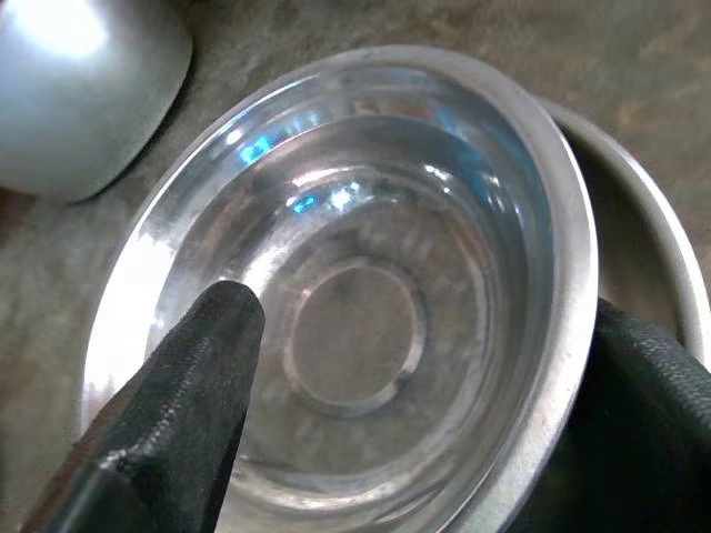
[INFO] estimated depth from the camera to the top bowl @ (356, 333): 0.148 metres
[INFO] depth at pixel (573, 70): 0.162 metres
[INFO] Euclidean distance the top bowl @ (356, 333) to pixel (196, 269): 0.067 metres
